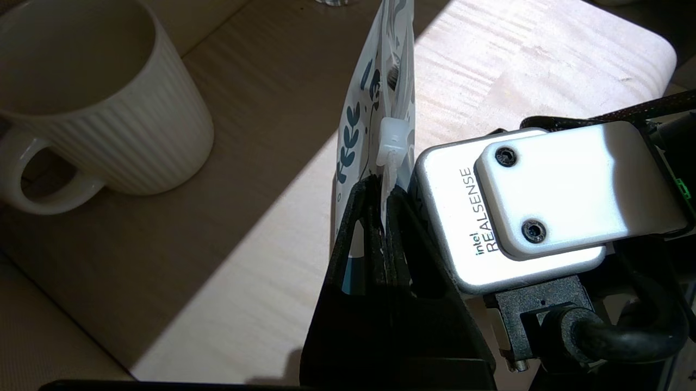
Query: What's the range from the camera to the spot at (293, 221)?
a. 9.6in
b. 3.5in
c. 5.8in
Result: a.
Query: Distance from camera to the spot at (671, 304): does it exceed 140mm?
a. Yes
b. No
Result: b.
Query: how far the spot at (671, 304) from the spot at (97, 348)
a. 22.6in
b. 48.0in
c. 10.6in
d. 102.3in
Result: c.
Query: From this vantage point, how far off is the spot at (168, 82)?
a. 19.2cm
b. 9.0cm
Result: a.
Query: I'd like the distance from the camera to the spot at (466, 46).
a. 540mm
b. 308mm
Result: b.
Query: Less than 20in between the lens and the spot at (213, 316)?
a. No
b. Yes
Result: b.
